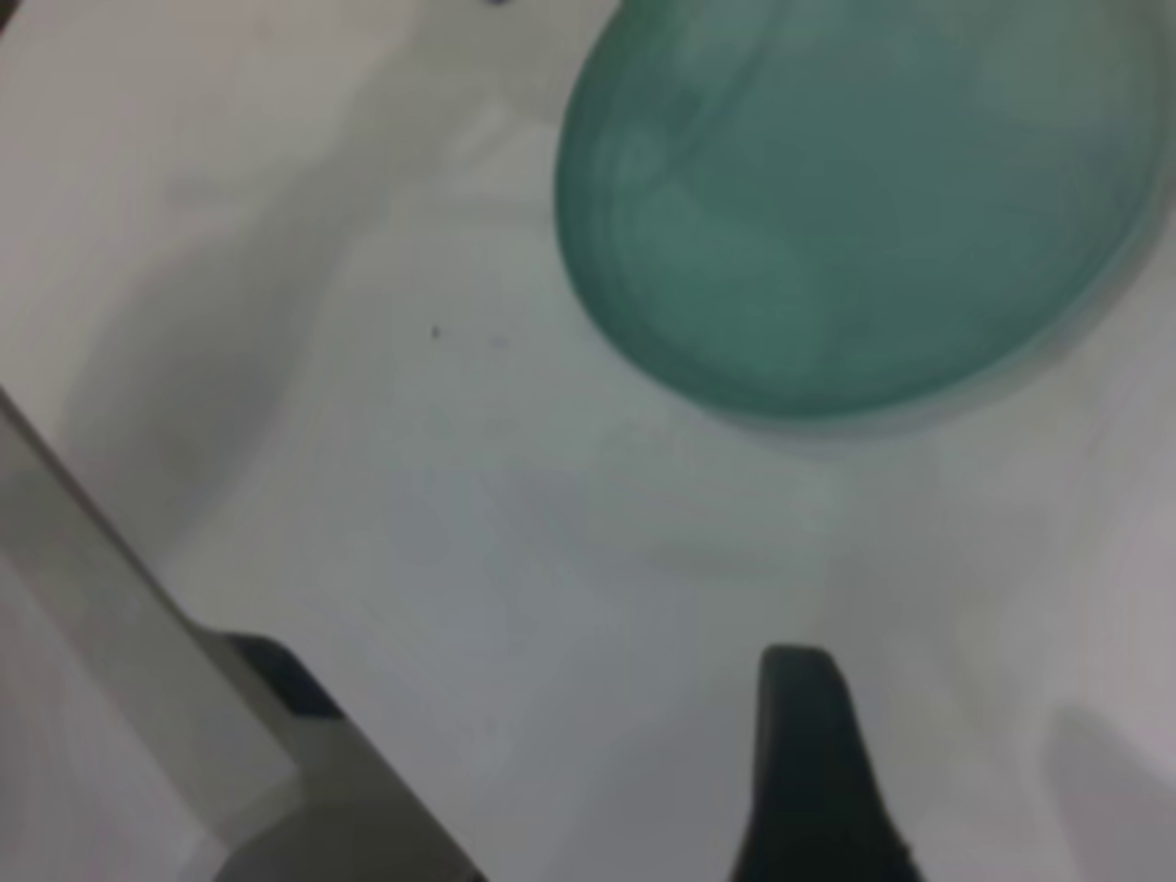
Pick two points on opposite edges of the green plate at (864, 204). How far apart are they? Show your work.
Actual size ~ 19.6 cm
Edge pixels: (555, 210), (1160, 210)
Apparent size = 1160 - 555 = 605 px
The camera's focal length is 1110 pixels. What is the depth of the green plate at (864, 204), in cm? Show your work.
Depth = focal length * actual size / apparent size = 1110 * 19.6 / 605 = 36.0 cm
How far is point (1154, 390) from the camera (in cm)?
31.0
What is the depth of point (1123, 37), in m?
0.328
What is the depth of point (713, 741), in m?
0.346
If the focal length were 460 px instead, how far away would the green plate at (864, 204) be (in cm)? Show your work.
Depth = focal length * actual size / apparent size = 460 * 19.6 / 605 = 14.9 cm
